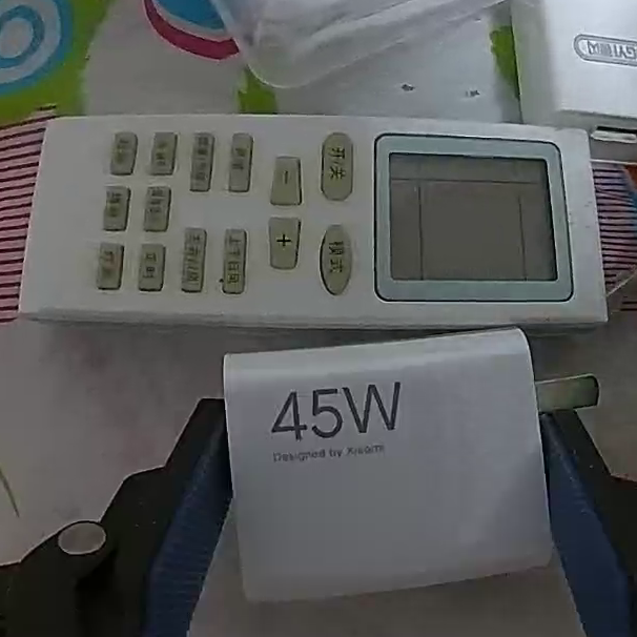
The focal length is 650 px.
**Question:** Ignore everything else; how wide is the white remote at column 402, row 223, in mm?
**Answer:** 43 millimeters

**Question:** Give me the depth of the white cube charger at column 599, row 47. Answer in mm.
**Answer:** 137 millimeters

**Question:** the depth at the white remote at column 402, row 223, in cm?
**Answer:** 12.7 centimeters

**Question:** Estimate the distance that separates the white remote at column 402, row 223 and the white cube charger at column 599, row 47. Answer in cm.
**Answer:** 6.2 centimeters

